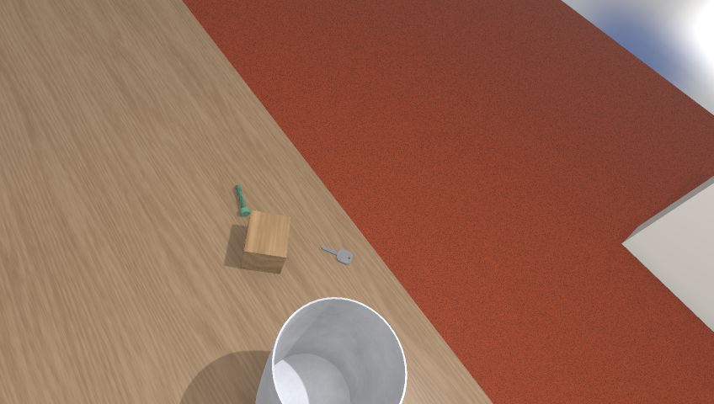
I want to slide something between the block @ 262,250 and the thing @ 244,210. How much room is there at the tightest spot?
2.1 centimeters
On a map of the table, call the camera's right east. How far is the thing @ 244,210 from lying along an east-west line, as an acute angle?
68°
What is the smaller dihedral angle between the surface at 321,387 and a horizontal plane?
0°
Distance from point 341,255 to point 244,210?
16.4 centimeters
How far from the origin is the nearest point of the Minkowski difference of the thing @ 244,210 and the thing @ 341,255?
12.2 centimeters
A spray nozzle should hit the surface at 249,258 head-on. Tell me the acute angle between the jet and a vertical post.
90°
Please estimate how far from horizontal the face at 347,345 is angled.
87°
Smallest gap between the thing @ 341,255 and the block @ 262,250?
5.9 centimeters
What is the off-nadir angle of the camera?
42°
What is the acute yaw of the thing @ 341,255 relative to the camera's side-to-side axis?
16°
